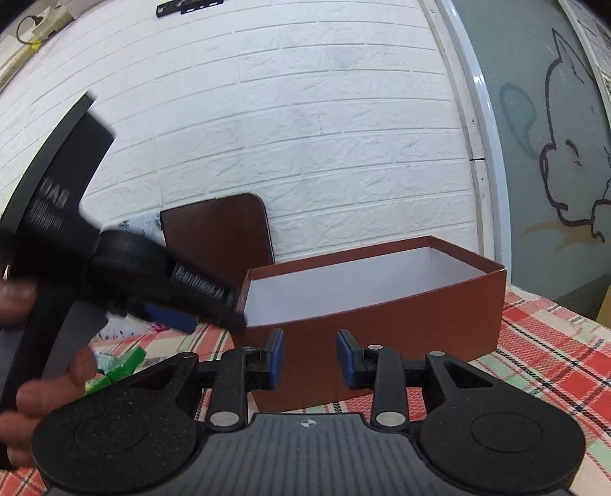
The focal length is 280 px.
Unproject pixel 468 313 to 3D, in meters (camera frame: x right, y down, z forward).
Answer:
(0.156, 0.045, 0.247)

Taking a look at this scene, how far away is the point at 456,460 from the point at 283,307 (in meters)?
0.375

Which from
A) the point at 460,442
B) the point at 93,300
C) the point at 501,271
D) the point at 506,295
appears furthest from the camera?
the point at 506,295

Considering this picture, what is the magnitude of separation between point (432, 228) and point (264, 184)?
0.364 meters

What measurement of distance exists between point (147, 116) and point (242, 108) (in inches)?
8.42

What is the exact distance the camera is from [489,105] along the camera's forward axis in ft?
1.598

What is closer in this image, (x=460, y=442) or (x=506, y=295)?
(x=460, y=442)

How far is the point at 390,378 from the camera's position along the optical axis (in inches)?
2.93

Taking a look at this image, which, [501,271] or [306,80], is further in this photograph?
[306,80]

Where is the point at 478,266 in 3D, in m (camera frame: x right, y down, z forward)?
(0.197, -0.002, 0.291)

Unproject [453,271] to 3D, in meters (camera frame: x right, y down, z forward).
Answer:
(0.193, 0.005, 0.347)

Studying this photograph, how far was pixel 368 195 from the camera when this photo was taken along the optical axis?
547mm

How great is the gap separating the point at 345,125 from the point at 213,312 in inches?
19.62

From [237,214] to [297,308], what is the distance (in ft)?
0.718

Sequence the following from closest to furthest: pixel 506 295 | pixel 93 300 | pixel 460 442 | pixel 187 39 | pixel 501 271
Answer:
pixel 460 442
pixel 93 300
pixel 501 271
pixel 506 295
pixel 187 39

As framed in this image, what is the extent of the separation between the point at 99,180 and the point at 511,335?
798 mm

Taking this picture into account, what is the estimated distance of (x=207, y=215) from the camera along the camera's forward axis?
1.657 ft

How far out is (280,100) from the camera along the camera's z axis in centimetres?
49.4

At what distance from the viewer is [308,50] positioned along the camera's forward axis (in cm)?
47.4

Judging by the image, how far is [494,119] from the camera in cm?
49.5

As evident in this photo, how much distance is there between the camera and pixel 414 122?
52.5 centimetres

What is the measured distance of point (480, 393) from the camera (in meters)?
0.059

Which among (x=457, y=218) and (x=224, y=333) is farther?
(x=457, y=218)
